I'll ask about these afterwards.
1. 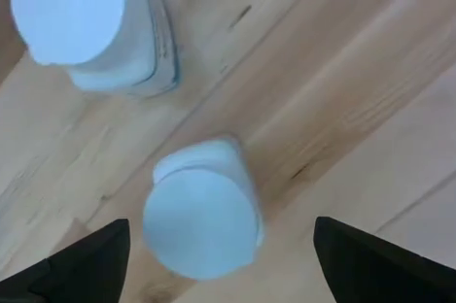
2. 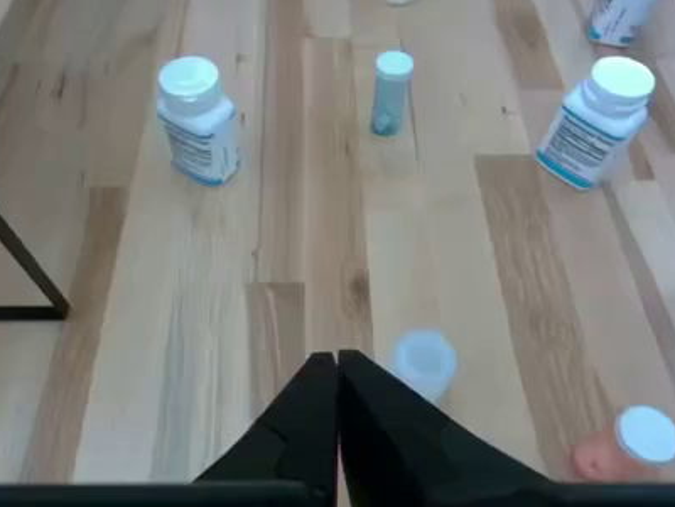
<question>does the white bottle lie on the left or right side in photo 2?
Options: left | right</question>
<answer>right</answer>
